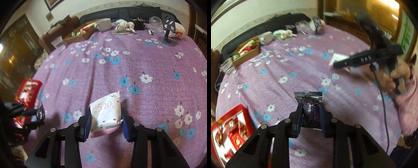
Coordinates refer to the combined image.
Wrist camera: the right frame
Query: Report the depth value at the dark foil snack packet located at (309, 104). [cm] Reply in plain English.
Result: It's roughly 11.5 centimetres from the lens.
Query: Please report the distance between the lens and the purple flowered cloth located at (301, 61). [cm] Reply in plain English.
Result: 25.5 centimetres, roughly.
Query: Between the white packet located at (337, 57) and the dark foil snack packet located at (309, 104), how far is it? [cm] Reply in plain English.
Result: Straight line: 16.4 centimetres.
